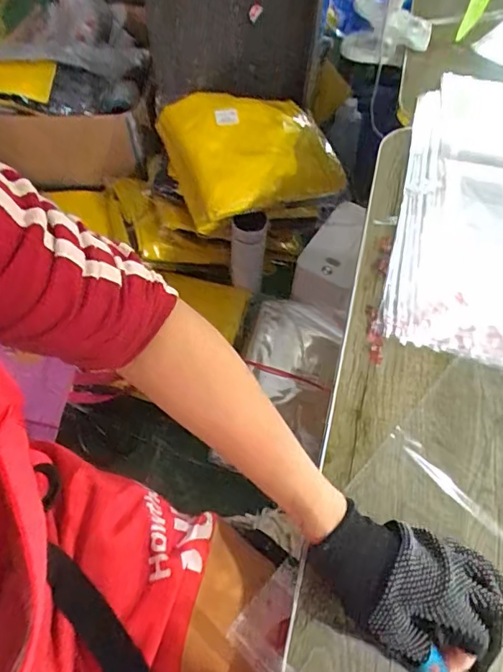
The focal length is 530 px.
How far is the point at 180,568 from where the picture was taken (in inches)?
17.52

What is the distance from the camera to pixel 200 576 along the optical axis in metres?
0.45

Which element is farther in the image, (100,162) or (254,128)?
(100,162)

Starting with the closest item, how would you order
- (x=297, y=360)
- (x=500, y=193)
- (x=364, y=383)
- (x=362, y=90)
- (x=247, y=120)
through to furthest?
(x=364, y=383)
(x=500, y=193)
(x=247, y=120)
(x=297, y=360)
(x=362, y=90)

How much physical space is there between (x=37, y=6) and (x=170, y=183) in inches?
25.63

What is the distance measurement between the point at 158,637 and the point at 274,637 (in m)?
0.10

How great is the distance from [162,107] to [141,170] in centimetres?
21.0

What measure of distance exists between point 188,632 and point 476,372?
0.35m

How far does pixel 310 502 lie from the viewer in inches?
14.77

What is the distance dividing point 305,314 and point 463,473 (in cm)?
57.2

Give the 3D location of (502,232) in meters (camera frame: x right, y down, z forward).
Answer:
(0.293, -0.120, 0.622)

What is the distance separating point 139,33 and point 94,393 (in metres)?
0.78

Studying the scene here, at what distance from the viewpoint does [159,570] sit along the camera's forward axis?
442mm

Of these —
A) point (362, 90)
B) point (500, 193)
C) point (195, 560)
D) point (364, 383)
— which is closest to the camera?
point (195, 560)

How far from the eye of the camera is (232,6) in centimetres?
93.1

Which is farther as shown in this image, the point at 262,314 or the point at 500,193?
the point at 262,314

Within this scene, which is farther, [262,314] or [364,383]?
[262,314]

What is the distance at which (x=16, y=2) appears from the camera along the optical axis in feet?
4.05

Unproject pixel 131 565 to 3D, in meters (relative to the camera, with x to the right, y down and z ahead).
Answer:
(-0.100, 0.192, 0.445)

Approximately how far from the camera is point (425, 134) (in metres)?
0.92

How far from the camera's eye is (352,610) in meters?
0.39

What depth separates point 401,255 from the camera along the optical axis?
641 millimetres

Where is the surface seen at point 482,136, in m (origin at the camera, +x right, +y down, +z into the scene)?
(0.399, -0.344, 0.919)
